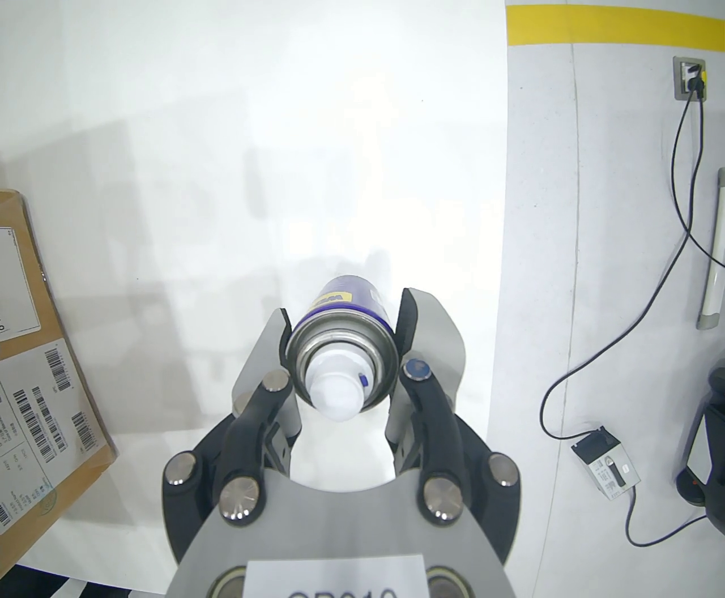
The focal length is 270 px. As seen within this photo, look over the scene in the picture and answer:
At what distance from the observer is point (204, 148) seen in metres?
0.168

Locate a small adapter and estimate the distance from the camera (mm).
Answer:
[608, 465], 790 mm

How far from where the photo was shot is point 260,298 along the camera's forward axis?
0.635 feet

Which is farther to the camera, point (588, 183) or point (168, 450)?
point (588, 183)

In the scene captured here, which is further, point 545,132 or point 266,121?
point 545,132

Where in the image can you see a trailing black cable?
(687, 231)

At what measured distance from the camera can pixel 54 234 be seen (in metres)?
0.185

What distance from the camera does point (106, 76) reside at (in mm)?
157

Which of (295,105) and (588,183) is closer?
(295,105)

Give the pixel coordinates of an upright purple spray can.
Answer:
[340,297]

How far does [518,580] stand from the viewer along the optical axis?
98.5 cm

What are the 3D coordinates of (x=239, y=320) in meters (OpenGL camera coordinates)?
(-0.084, -0.017, -0.199)

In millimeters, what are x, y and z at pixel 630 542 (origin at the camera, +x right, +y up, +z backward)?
(1092, -962, -950)

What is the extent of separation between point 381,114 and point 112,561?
1.700ft

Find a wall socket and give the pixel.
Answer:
[688, 76]

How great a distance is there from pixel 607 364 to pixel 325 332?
1039 millimetres

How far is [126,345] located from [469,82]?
30.1cm

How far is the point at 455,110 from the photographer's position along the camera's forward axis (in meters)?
0.160

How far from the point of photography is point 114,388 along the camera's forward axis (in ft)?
0.715

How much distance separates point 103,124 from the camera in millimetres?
165
